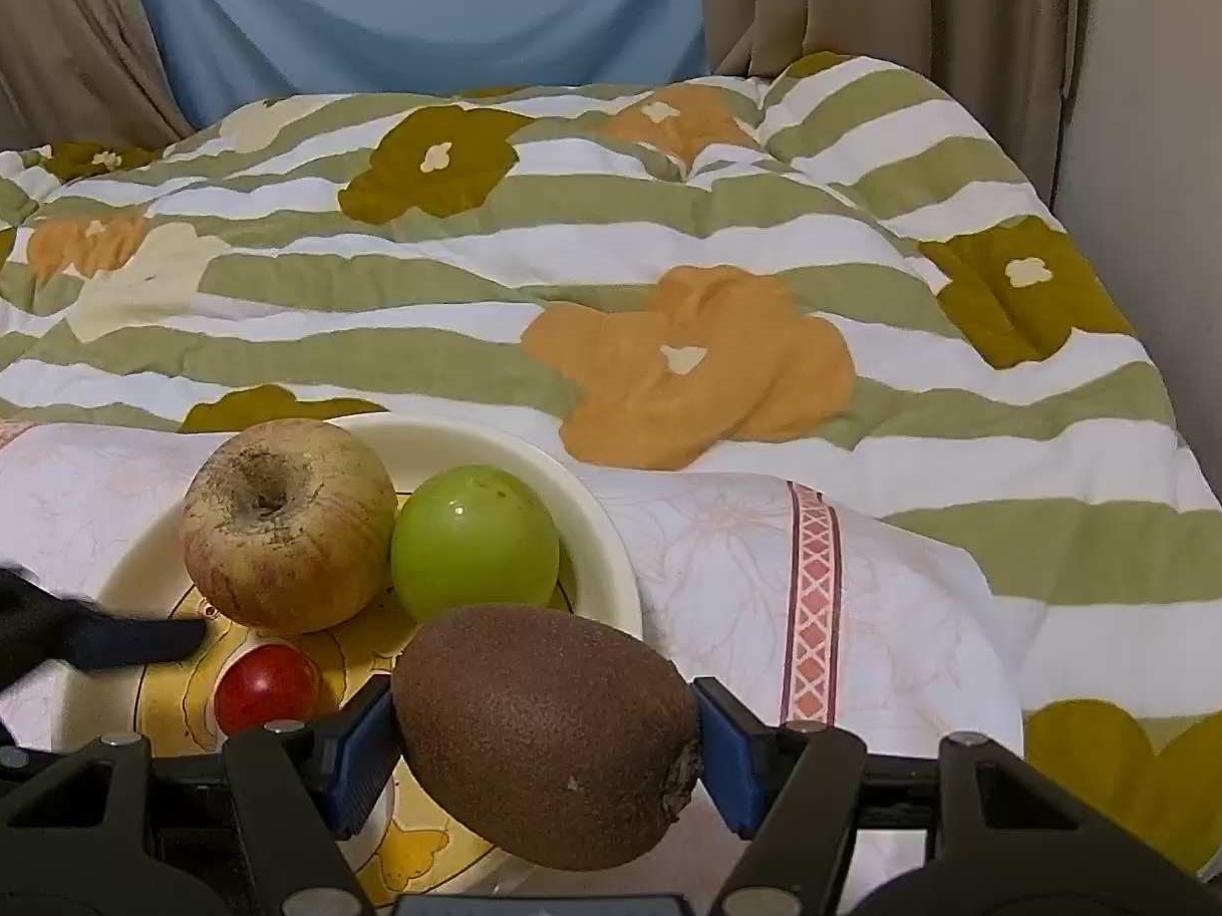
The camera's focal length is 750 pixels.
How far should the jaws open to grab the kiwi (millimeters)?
55
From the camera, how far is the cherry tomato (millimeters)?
216
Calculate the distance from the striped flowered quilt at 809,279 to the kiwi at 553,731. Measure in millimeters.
608
